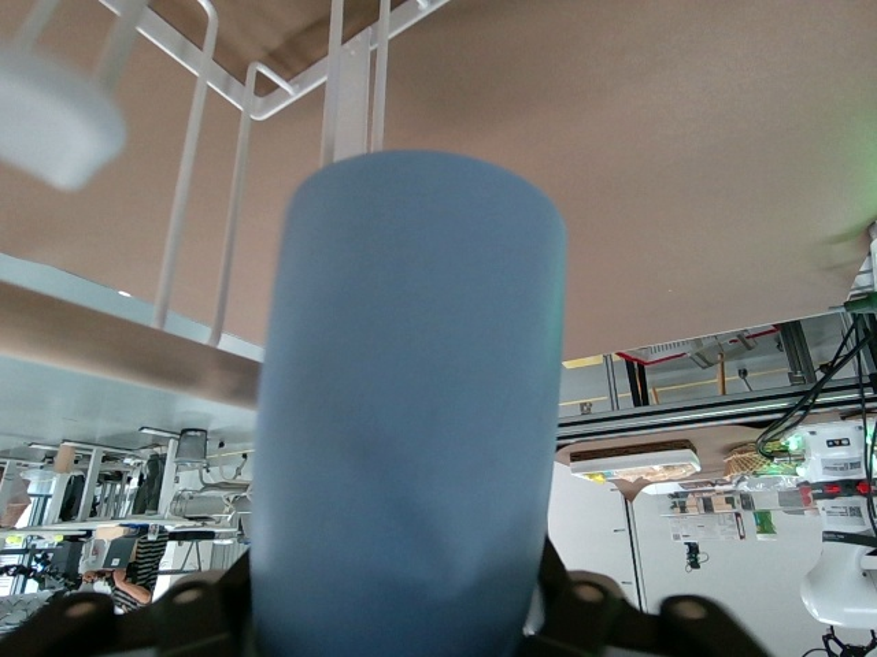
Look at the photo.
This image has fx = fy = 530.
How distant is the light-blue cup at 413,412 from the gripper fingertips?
8.8 cm.
